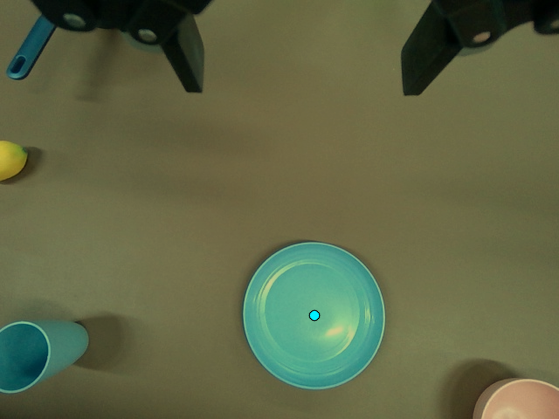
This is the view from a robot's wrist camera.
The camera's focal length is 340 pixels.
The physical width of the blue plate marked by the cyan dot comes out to 20.2 cm.
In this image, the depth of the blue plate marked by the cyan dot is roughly 49.0 cm.
